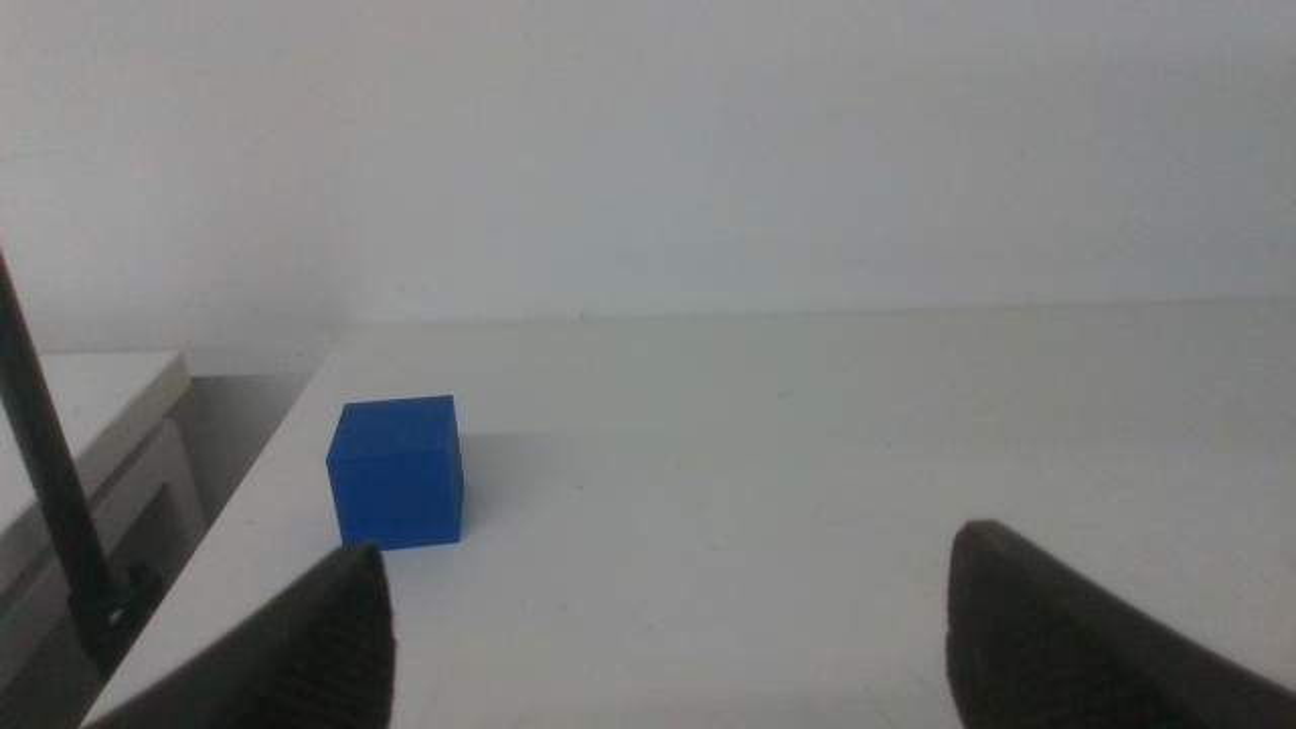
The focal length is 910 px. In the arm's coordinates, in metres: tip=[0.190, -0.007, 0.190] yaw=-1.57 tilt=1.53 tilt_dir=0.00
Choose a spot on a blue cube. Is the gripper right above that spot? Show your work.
Blue cube: pixel (397, 472)
Spot straight below the gripper: below the picture
Error right in the picture ≈ -0.117 m
Error up in the picture ≈ 0.252 m
Picture right, in the arm's axes = (cos(yaw), sin(yaw)) = (cos(-1.57), sin(-1.57)) = (0.001, -1.000)
Picture up, in the arm's axes = (-sin(yaw), cos(yaw)) = (1.000, 0.001)
Move = error right × picture right + error up × picture up = -0.117 × (0.001, -1.000) + 0.252 × (1.000, 0.001) = (0.252, 0.117) m
Target = tip + move = (0.190, -0.007) + (0.252, 0.117) = (0.442, 0.110) m
Length of the move = √(0.252² + 0.117²) = 0.278 m
Lined up (within 0.02 m)? 0.278 ≥ 0.02, so no
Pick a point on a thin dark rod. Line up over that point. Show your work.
Thin dark rod: pixel (49, 487)
Spot straight below the gripper: below the picture
Error right in the picture ≈ -0.286 m
Error up in the picture ≈ 0.274 m
Picture right, in the arm's axes = (cos(yaw), sin(yaw)) = (cos(-1.57), sin(-1.57)) = (0.001, -1.000)
Picture up, in the arm's axes = (-sin(yaw), cos(yaw)) = (1.000, 0.001)
Move = error right × picture right + error up × picture up = -0.286 × (0.001, -1.000) + 0.274 × (1.000, 0.001) = (0.274, 0.286) m
Target = tip + move = (0.190, -0.007) + (0.274, 0.286) = (0.464, 0.279) m
Length of the move = √(0.274² + 0.286²) = 0.396 m
Lined up before the move (within 0.02 m)? 0.396 ≥ 0.02, so no
